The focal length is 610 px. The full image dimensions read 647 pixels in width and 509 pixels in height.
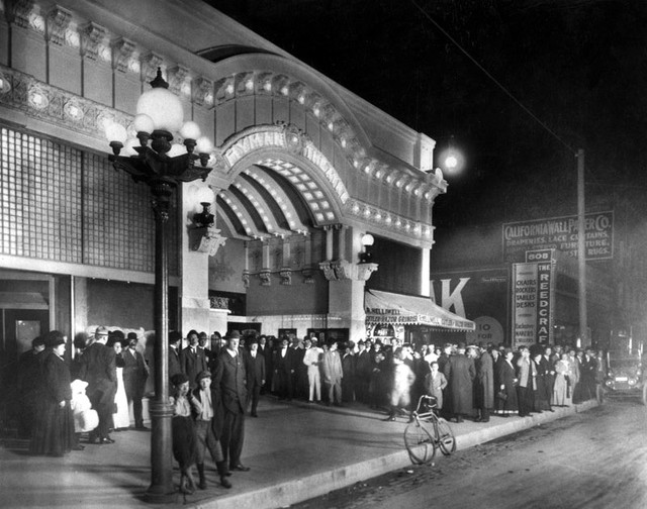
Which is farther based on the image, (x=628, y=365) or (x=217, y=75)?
(x=628, y=365)

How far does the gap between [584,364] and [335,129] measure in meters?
11.8

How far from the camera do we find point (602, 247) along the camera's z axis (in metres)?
25.6

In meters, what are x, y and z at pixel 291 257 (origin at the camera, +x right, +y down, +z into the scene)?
(-1.16, 0.09, 22.36)

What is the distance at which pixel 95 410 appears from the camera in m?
10.5

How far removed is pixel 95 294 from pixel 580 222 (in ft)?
56.6

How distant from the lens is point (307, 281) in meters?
22.0

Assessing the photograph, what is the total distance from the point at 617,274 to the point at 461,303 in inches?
620

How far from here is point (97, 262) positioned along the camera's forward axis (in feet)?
42.9

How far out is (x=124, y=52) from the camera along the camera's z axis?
13484mm

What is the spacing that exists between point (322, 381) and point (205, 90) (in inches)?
330

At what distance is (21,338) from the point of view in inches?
478

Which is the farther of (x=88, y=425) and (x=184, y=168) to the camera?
(x=88, y=425)

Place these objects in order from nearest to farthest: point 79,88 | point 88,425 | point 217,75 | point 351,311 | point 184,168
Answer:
point 184,168, point 88,425, point 79,88, point 217,75, point 351,311

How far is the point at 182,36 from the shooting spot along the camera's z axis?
15375 millimetres

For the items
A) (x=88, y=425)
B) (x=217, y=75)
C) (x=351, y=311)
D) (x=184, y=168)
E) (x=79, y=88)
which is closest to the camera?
(x=184, y=168)

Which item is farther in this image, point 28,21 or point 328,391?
point 328,391

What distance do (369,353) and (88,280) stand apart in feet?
27.7

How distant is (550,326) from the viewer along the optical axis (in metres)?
23.5

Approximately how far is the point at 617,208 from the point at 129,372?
115 ft

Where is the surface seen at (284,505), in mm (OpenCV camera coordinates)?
(-506, 3265, 7965)

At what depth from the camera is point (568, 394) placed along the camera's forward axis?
62.9ft

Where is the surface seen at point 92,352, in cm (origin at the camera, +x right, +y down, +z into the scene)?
(-398, 170, 1055)
